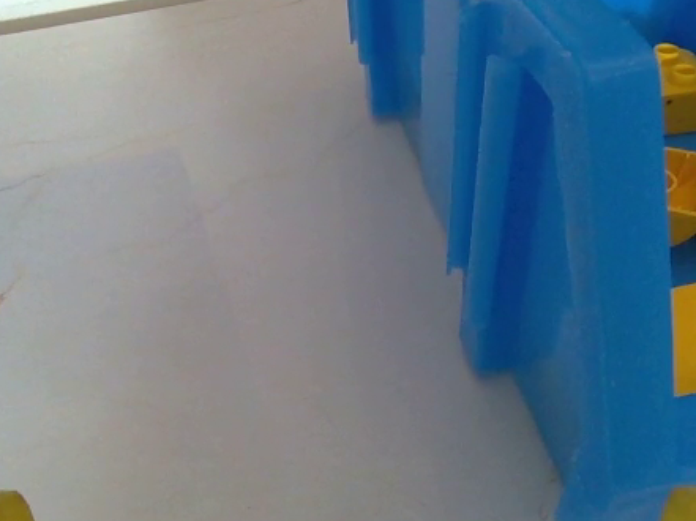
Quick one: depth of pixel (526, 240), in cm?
13.6 centimeters
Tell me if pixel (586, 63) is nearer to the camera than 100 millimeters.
yes
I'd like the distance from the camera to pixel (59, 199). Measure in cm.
25.7 centimeters
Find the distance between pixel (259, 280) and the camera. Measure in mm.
215 millimeters
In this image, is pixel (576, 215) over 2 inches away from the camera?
yes
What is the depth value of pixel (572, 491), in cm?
12.0 centimeters
